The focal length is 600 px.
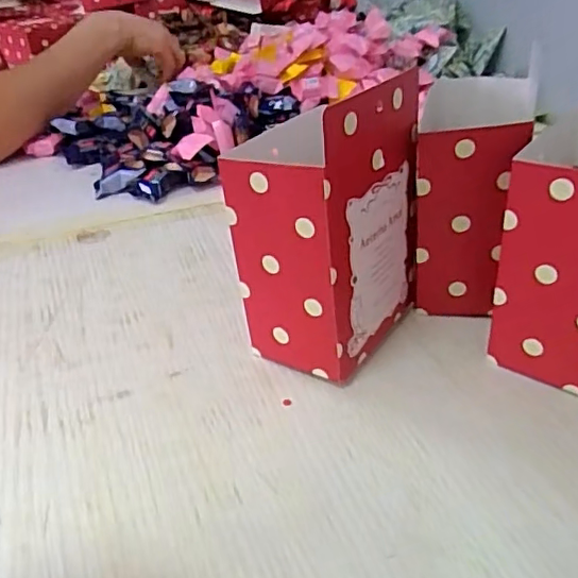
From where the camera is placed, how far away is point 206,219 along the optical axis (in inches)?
20.18

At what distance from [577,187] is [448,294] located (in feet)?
0.387

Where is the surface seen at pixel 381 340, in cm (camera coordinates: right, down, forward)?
(5.6, 3.1, 36.2)

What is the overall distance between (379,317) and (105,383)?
0.163 m

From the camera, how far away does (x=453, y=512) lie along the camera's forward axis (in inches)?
10.60

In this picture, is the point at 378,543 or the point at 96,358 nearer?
the point at 378,543

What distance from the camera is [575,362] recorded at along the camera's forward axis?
31.5 cm

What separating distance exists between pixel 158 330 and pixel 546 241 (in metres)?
0.233

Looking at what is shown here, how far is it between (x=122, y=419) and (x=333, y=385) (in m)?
0.116

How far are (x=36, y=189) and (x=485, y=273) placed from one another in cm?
44.9

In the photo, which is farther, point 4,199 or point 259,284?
point 4,199

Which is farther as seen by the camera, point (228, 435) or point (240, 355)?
point (240, 355)

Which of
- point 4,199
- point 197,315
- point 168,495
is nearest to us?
point 168,495

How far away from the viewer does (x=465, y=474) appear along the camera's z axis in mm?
288

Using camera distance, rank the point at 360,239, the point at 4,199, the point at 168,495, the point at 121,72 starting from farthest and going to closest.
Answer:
the point at 121,72 → the point at 4,199 → the point at 360,239 → the point at 168,495

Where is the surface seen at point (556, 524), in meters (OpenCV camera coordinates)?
(0.116, 0.103, 0.263)

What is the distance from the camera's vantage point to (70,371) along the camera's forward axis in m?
0.359

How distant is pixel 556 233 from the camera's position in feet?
0.952

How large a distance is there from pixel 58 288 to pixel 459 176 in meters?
0.289

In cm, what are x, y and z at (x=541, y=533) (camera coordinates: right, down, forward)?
(10.8, 10.5, 25.9)

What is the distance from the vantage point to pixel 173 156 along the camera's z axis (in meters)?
0.592

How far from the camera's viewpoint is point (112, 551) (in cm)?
25.7

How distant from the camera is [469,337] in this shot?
0.371 m
